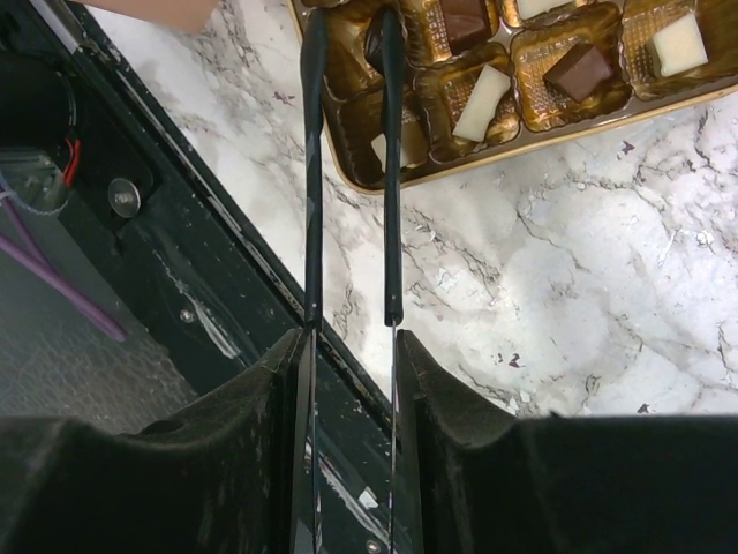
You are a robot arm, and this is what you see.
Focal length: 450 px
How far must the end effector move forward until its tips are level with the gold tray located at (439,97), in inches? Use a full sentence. To be level with the gold tray located at (439,97), the gripper must still advance 5.3 inches.
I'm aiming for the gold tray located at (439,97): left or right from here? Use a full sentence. From the hand's current position, the gold tray located at (439,97) is to the right.
